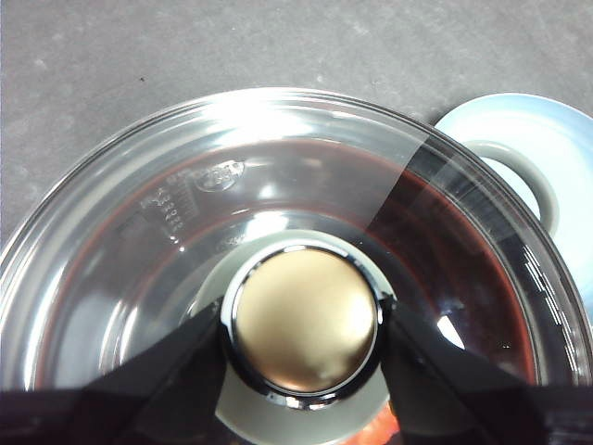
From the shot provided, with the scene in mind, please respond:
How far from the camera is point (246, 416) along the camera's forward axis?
121mm

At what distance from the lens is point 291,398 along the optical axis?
0.355 ft

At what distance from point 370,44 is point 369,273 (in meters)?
0.344

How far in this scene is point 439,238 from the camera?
20.9 centimetres

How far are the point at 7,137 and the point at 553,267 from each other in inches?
15.50

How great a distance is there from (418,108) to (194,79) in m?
0.202

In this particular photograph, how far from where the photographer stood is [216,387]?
0.120m

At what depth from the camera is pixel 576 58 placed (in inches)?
16.38

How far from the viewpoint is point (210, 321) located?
113 mm

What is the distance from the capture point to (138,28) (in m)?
0.391

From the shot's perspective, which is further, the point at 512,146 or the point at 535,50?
the point at 535,50

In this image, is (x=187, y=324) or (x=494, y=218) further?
(x=494, y=218)

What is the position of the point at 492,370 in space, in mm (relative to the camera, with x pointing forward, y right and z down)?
(86, 38, 30)

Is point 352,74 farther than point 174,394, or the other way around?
point 352,74

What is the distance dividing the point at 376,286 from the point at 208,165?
121 millimetres

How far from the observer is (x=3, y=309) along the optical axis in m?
0.172

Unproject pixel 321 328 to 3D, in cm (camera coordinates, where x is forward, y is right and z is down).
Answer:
(11.1, 0.5, 2.8)

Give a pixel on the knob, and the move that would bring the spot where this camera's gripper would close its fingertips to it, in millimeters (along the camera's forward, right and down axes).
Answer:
(301, 320), offset (-21, 0, -1)
